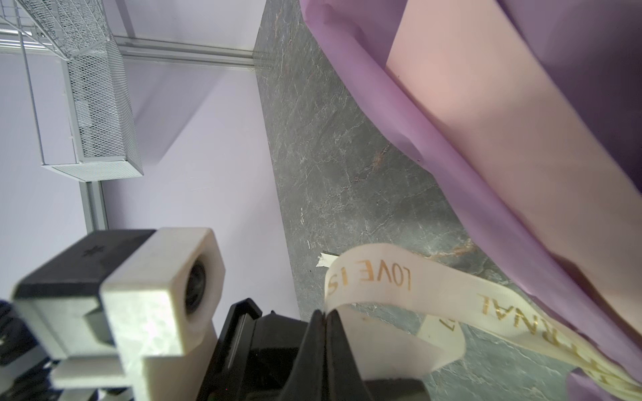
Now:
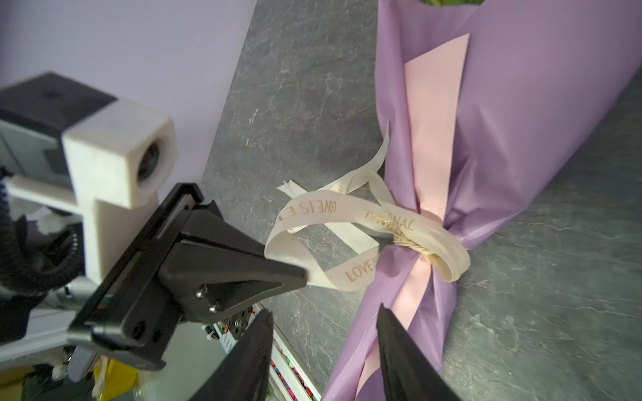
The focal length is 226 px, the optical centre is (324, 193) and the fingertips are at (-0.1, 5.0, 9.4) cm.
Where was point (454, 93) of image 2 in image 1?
[500, 31]
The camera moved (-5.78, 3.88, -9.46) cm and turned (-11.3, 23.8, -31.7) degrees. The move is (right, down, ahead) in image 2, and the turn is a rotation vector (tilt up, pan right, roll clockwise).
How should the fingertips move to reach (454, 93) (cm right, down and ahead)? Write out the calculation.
Same point in image 1: (500, 31)
Lens distortion: small
With the camera's turn undone = (500, 31) rotated by (11.3, -23.8, 31.7) degrees = (451, 93)
Disparity in x = 451 - 454 = -3 px, too small to triangulate
Depth ≈ 17.9 cm
Right of the camera ≈ 10.3 cm
Down from the camera ≈ -7.4 cm
Offset = (right, down, depth) - fingertips = (10.3, -7.4, 17.9) - (-0.1, 5.0, 9.4) = (10.4, -12.4, 8.5) cm
Is that point where the fingertips would close? no
